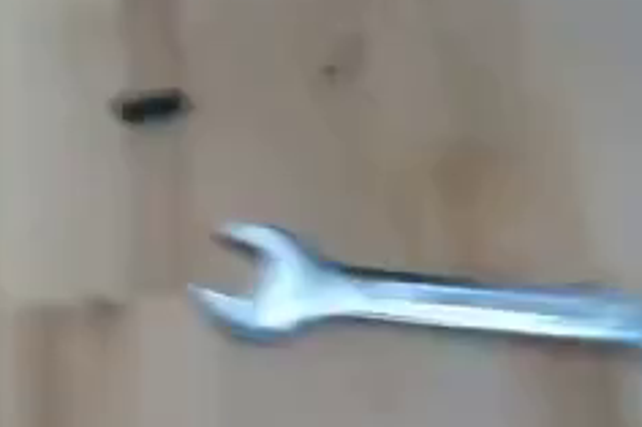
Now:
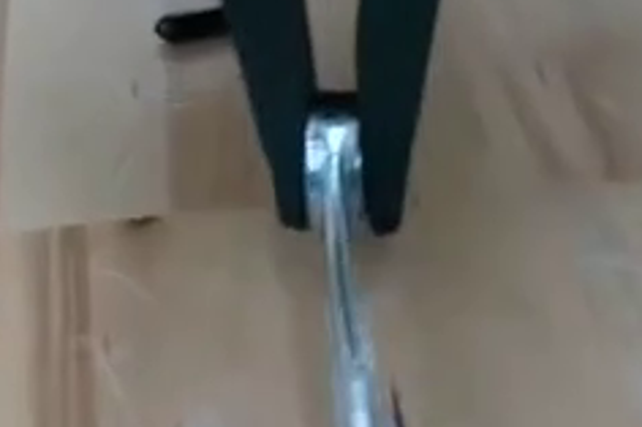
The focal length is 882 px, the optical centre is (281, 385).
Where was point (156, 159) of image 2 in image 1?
[115, 244]
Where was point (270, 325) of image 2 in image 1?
[194, 403]
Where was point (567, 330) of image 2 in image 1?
[401, 426]
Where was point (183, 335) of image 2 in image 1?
[131, 407]
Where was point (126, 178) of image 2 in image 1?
[91, 260]
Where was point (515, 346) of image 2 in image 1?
out of view
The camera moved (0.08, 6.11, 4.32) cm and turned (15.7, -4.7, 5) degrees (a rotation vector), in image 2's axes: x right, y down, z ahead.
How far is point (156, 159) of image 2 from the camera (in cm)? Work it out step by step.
Same point in image 1: (115, 244)
Lens distortion: small
Corrected for the turn = (115, 244) rotated by (-15.7, 4.7, -5) degrees = (189, 499)
Shift in y = 499 − 159 = 340 px
Pixels from centre = 499 − 385 = 114 px
Depth = (focal length × move down − pixels from centre × move ahead) ÷ shift = (882 × 6.11 − 114 × 4.32) ÷ 340 = (5389.02 − 492.48) ÷ 340 = 4896.54 ÷ 340 = 14.4 cm
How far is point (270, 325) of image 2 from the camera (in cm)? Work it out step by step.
Same point in image 1: (194, 403)
Lens distortion: small
Corrected for the turn = (194, 403) rotated by (-15.7, 4.7, -5) degrees = (278, 656)
Shift in y = 656 − 325 = 331 px
Pixels from centre = 656 − 385 = 271 px
Depth = (focal length × move down − pixels from centre × move ahead) ÷ shift = (882 × 6.11 − 271 × 4.32) ÷ 331 = (5389.02 − 1170.72) ÷ 331 = 4218.3 ÷ 331 = 12.7 cm
